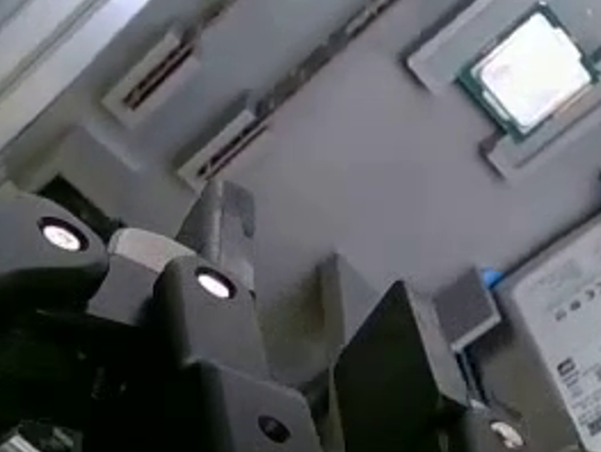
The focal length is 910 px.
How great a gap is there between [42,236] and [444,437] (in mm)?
58

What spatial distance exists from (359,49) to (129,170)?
3.82 inches

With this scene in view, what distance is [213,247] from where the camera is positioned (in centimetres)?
12.9

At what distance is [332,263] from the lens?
35.7 cm

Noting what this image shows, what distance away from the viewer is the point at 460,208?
356 mm

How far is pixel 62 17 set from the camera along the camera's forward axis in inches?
12.84

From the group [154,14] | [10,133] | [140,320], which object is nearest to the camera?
[140,320]

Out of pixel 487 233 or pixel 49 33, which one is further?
pixel 487 233

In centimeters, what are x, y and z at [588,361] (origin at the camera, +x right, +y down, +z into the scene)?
(9.5, 4.5, 29.9)

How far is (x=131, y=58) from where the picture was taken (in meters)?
0.328

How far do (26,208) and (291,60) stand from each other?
0.762ft

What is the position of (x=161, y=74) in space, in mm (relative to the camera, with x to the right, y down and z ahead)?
(-47, -51, 311)

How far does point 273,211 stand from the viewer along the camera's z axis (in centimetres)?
35.5

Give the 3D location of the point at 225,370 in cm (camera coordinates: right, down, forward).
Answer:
(-0.8, 1.5, 9.2)

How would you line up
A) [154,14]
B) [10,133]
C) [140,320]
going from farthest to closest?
[10,133]
[154,14]
[140,320]

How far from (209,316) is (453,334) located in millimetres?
249

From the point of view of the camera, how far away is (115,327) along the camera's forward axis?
10.3 centimetres

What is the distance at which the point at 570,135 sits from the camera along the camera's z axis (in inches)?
13.12

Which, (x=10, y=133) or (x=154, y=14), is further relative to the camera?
(x=10, y=133)

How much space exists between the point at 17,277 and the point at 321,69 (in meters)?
0.246

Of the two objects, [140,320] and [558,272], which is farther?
[558,272]

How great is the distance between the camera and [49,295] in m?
0.097

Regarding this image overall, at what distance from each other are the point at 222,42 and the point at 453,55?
81 millimetres
